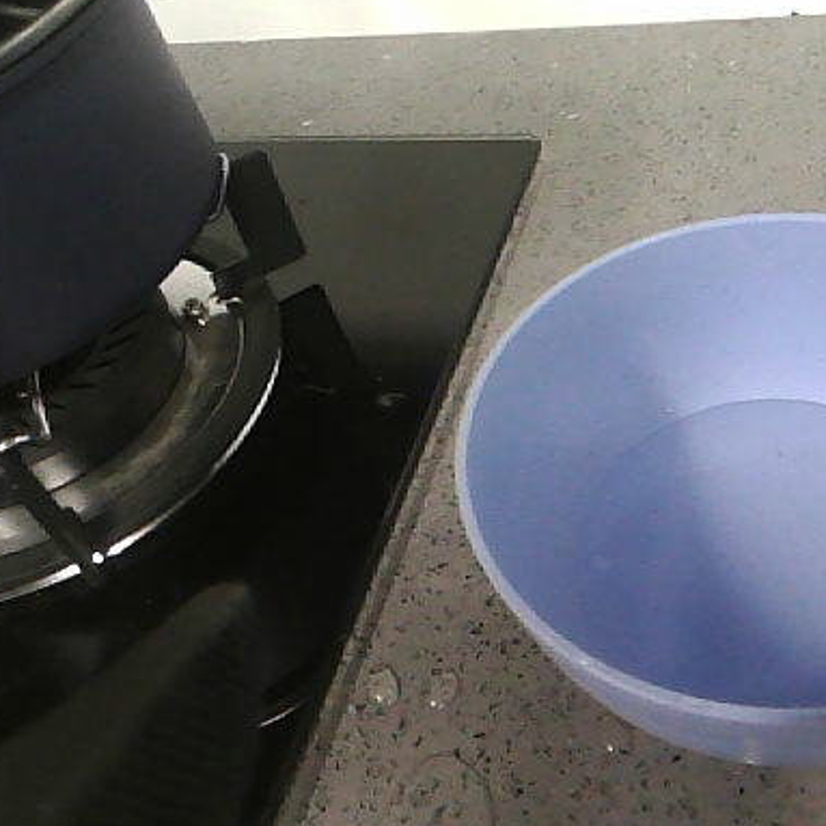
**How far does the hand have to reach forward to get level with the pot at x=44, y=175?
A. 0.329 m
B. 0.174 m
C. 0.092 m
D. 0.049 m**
B. 0.174 m

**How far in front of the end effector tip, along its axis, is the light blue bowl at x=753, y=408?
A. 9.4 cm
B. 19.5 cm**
B. 19.5 cm

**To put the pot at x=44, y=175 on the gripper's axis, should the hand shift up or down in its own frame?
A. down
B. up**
B. up

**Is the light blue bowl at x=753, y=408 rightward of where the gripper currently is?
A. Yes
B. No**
A. Yes

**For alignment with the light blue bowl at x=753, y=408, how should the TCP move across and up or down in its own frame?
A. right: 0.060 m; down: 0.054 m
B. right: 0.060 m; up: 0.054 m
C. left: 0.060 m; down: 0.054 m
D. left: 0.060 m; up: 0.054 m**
A. right: 0.060 m; down: 0.054 m

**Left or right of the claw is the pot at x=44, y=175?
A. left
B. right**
A. left

